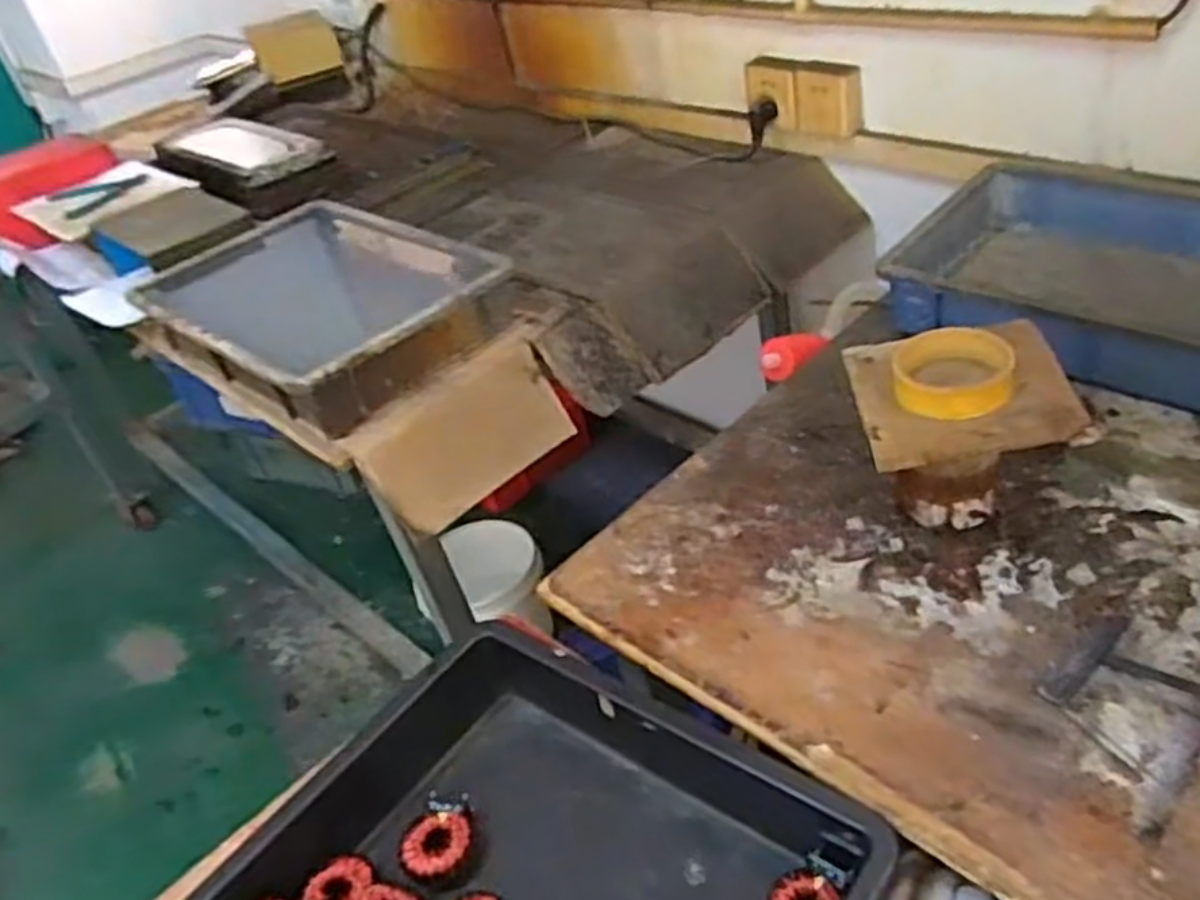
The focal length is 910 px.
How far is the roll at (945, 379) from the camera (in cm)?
69.6
